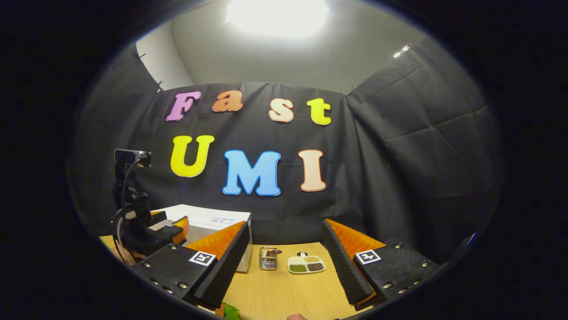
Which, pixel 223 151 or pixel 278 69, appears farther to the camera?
pixel 278 69

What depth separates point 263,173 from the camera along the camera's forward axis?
844 mm

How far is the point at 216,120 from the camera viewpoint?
2.880ft

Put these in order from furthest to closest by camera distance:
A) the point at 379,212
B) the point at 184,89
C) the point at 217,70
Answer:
the point at 217,70 → the point at 184,89 → the point at 379,212

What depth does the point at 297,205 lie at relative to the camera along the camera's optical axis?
0.820m

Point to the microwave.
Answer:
(212, 220)

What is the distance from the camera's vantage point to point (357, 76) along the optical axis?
182.0 centimetres

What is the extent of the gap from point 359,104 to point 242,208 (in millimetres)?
1247

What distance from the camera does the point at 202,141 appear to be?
2.687 ft

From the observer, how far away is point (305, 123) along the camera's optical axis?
3.272 feet

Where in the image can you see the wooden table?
(284, 293)

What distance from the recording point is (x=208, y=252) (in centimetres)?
7.6

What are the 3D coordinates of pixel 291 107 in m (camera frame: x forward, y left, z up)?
(1.026, -0.047, 0.489)

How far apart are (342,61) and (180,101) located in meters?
2.302

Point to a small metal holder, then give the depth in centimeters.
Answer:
(269,259), 43.2 centimeters

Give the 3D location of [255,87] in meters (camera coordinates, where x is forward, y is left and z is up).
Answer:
(1.032, 0.248, 0.726)

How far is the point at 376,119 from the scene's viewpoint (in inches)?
32.36

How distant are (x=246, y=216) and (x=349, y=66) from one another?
2620mm

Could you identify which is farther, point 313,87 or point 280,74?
point 280,74

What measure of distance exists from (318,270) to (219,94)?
4.595ft
